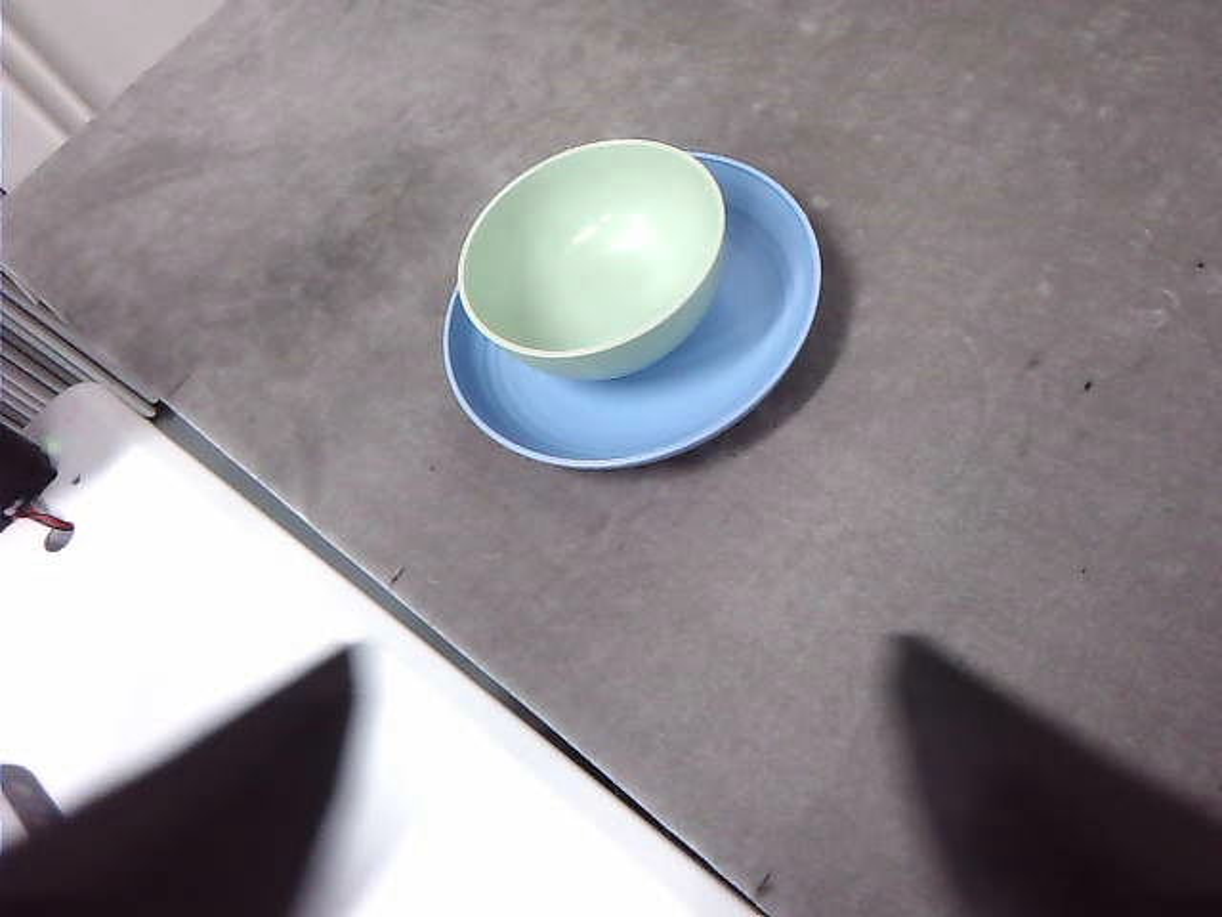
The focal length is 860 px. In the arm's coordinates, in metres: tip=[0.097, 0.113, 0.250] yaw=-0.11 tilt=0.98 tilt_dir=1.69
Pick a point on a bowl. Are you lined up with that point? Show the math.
Bowl: pixel (590, 255)
Going straight down, the gripper lands at: (826, 878)
Offset right in the picture ≈ -0.088 m
Offset up in the picture ≈ 0.304 m
Picture right, in the arm's axes = (cos(yaw), sin(yaw)) = (cos(-0.11), sin(-0.11)) = (0.994, -0.110)
Picture up, in the arm's axes = (-sin(yaw), cos(yaw)) = (0.110, 0.994)
Move = offset right × picture right + offset up × picture up = -0.088 × (0.994, -0.110) + 0.304 × (0.110, 0.994) = (-0.054, 0.312) m
Goal = tip + move = (0.097, 0.113) + (-0.054, 0.312) = (0.043, 0.425) m
Distance to move = √((-0.054)² + 0.312²) = 0.317 m
Lined up (within 0.02 m)? 0.317 ≥ 0.02, so no
